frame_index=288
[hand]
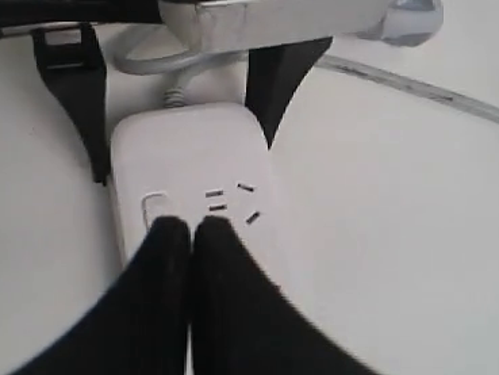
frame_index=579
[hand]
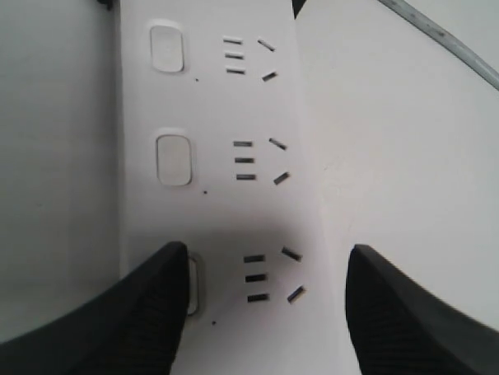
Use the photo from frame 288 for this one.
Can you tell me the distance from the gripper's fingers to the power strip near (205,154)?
approximately 7.2 inches
